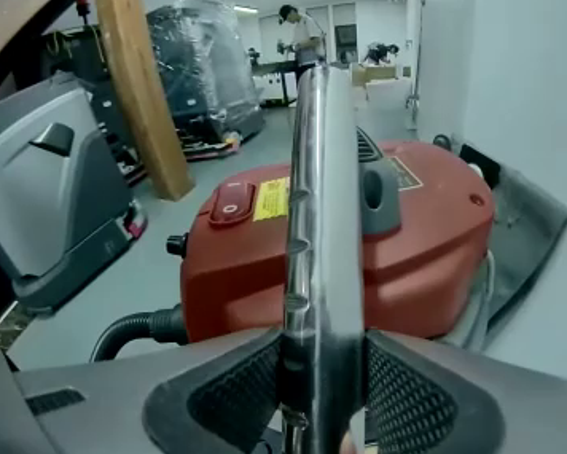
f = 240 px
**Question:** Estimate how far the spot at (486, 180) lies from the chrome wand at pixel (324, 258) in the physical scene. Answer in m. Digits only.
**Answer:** 0.263

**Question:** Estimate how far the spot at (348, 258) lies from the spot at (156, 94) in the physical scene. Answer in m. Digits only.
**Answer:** 1.268

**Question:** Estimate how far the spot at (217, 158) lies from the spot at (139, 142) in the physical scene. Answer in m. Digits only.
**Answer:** 0.671

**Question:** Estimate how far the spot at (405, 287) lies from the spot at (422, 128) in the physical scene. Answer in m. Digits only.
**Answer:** 1.277

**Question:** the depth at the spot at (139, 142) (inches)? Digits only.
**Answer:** 42.4

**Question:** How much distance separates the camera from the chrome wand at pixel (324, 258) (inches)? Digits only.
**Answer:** 3.9

